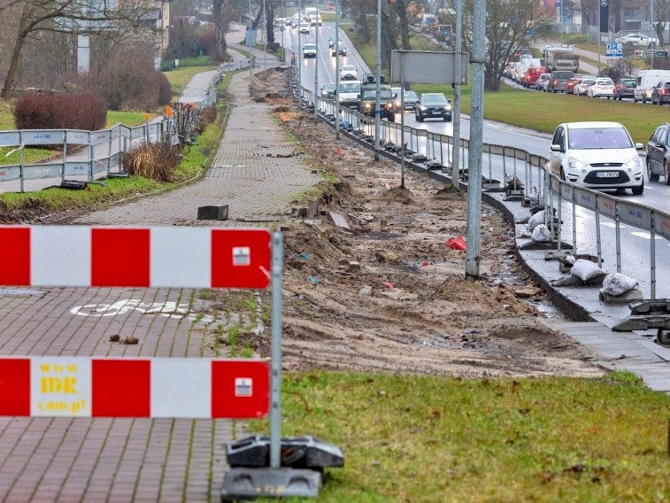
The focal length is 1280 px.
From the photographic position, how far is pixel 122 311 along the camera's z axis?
11.0 m

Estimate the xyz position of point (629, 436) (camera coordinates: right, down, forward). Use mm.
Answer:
(1682, 1053, 7281)

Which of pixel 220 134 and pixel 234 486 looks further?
pixel 220 134

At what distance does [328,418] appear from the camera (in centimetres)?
721

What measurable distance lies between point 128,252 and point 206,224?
1387cm

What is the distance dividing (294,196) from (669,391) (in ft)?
55.5

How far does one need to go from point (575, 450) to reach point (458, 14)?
2332 cm

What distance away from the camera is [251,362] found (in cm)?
577

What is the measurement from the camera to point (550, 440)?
23.0ft

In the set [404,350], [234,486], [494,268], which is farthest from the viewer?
[494,268]

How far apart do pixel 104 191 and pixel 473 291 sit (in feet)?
39.3

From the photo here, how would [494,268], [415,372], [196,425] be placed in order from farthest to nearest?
[494,268] → [415,372] → [196,425]

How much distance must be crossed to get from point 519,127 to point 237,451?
60230 millimetres

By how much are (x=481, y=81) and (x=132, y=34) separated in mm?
38867

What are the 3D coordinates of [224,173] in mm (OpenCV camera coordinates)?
(-2951, -2089, 34032)

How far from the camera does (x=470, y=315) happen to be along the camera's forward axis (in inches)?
551

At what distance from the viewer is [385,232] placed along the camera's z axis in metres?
23.9

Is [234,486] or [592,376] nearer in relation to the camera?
[234,486]

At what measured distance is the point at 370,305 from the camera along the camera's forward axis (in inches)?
566

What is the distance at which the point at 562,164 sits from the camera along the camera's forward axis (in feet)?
98.5

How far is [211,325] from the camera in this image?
1032 centimetres

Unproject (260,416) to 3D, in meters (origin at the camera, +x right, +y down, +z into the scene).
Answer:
(-0.34, 0.75, 5.77)

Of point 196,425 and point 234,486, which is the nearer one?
point 234,486
